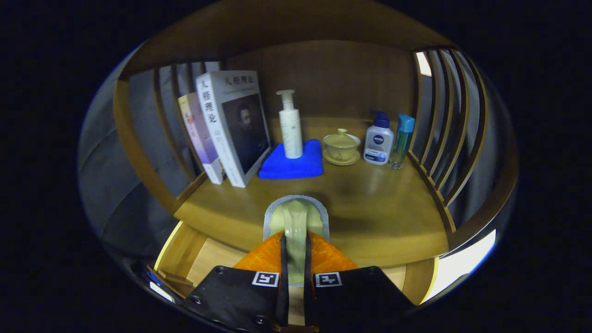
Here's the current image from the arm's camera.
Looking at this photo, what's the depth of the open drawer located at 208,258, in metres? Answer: 0.251 m
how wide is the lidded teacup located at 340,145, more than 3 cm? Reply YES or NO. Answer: YES
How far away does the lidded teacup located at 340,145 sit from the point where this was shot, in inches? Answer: 11.4 in
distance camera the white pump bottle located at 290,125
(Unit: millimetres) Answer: 302 mm
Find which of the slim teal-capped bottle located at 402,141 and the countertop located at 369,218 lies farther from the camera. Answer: the slim teal-capped bottle
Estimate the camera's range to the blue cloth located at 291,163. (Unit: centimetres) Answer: 31.7 cm
